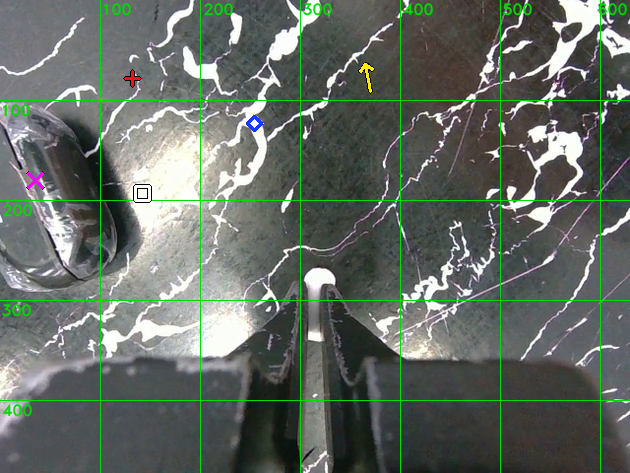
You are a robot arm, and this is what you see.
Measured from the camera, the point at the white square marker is 15.5cm away.
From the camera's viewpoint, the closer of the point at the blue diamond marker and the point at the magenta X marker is the point at the magenta X marker.
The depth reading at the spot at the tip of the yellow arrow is 15.3cm.
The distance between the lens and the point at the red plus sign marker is 14.9cm.
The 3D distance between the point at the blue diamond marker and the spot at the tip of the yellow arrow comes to 5.0cm.
